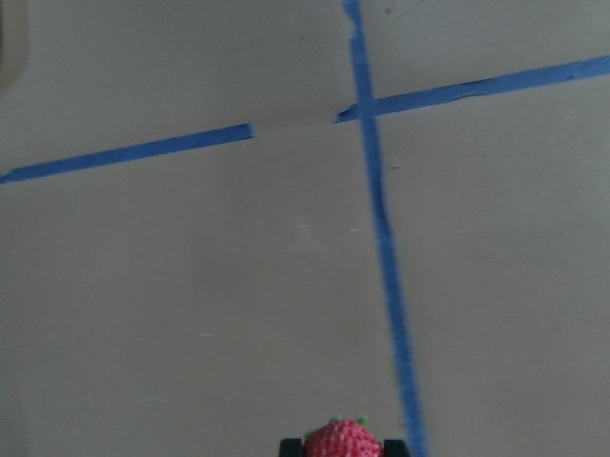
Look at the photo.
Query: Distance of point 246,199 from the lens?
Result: 27.3 cm
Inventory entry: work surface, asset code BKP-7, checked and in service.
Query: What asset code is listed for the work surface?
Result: The asset code listed for the work surface is BKP-7.
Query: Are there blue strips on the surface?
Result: Yes, there are blue strips on the surface.
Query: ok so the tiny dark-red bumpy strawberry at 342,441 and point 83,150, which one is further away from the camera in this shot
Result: point 83,150
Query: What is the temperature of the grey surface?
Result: I can't tell the surface's temperature from a photo.
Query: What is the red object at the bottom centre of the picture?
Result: a strawberry
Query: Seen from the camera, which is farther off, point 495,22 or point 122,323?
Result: point 122,323
